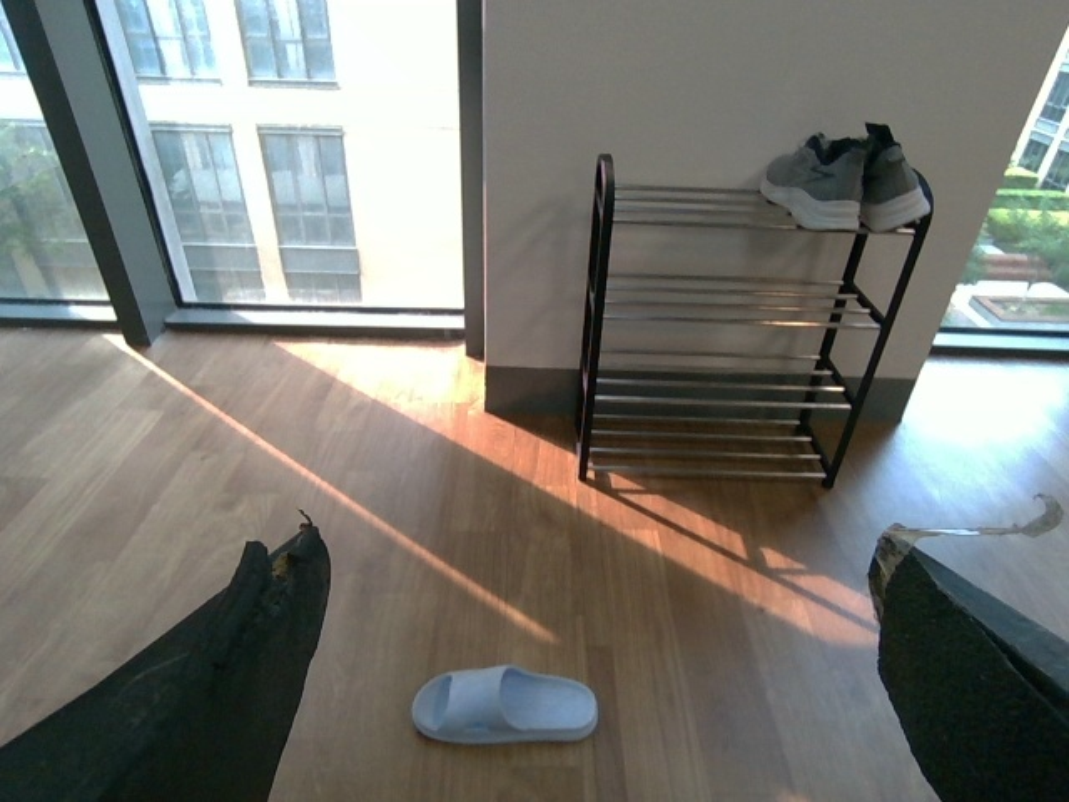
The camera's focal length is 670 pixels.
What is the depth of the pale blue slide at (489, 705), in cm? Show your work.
Real size ~ 22.1 cm
Endpoints: (412, 708), (594, 701)
Size in pixels = sqrt((594 - 412)**2 + (708 - 701)**2) = 182 px
Distance from the camera = focal length * real size / size in pixels = 670 * 22.1 / 182 = 81.4 cm
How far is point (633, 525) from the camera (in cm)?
108.1
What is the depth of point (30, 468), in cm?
120.8
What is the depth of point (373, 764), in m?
0.763
